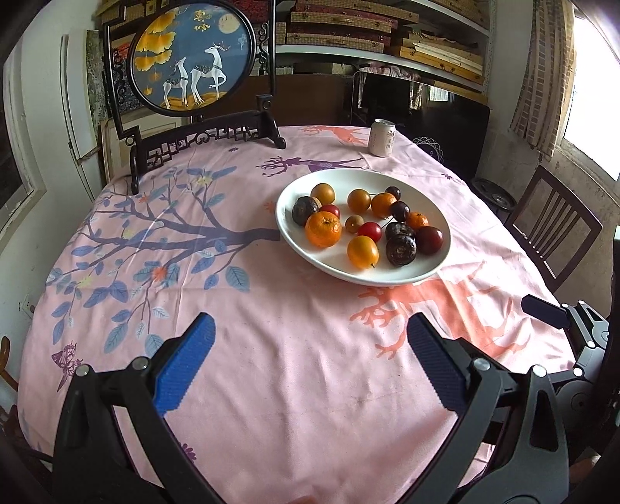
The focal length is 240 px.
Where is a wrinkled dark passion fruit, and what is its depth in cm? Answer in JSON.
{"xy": [303, 209], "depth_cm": 31.5}
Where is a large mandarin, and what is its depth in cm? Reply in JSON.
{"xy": [323, 230], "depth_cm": 28.5}
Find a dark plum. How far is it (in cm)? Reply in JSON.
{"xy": [429, 239], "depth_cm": 28.6}
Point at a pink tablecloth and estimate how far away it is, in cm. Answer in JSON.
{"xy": [271, 368], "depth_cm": 20.0}
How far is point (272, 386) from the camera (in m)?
0.187
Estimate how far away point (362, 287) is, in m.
0.272
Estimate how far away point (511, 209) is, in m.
1.006
